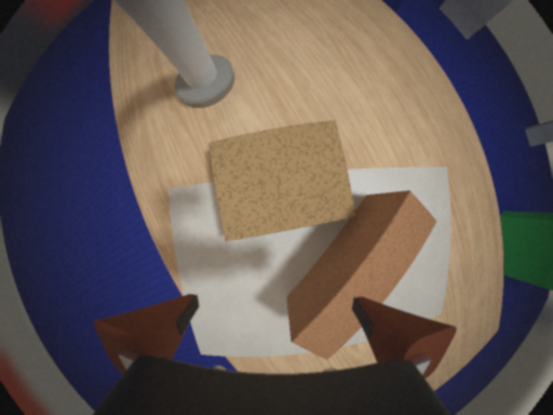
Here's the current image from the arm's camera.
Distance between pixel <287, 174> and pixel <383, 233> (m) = 0.11
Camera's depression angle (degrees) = 89
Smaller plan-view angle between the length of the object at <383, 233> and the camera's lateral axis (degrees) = 52
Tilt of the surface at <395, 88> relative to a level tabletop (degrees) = 0
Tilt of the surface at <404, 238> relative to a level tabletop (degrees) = 0
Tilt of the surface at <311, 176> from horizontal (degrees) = 0
